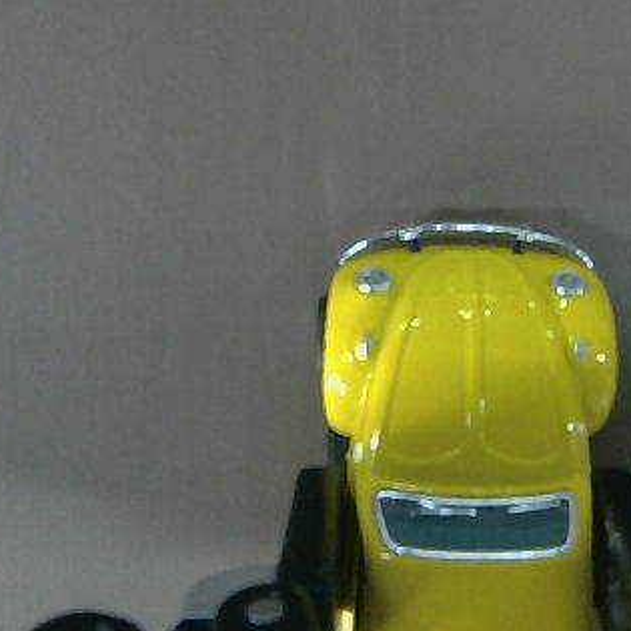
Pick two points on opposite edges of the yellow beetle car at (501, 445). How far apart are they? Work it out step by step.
Actual size ≈ 3.6 cm
Edge pixels: (347, 445), (587, 445)
Size in the image = 587 - 347 = 240 px
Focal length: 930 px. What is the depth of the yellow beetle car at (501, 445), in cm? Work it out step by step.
Depth = focal length · actual size / size in the image = 930 · 3.6 / 240 = 13.9 cm
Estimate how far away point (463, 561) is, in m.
0.13
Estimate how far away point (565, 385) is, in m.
0.14
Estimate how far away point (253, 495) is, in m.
0.17
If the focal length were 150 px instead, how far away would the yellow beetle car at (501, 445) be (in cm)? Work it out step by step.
Depth = focal length · actual size / size in the image = 150 · 3.6 / 240 = 2.2 cm
